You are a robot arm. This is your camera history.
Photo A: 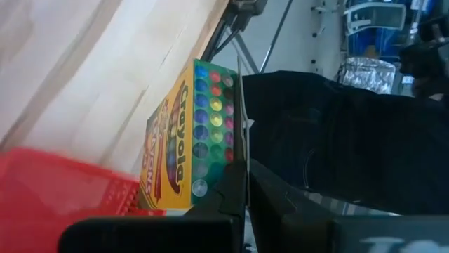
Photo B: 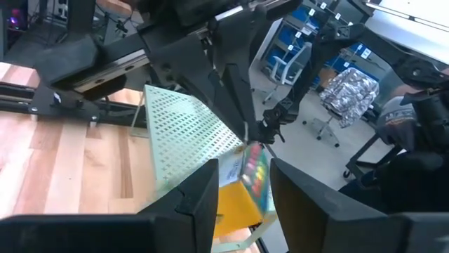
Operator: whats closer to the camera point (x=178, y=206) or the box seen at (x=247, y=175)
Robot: point (x=178, y=206)
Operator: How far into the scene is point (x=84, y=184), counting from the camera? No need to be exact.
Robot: around 401 mm
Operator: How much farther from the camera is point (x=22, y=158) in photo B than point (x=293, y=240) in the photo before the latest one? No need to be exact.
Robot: 339 mm
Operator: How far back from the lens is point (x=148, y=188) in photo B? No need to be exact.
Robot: around 456 mm
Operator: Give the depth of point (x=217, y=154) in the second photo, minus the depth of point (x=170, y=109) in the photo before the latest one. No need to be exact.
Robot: 279 mm
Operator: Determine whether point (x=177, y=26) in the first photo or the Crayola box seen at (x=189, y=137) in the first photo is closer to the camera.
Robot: the Crayola box seen at (x=189, y=137) in the first photo
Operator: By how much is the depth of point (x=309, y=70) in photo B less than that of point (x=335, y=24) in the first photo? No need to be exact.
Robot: 2739 mm
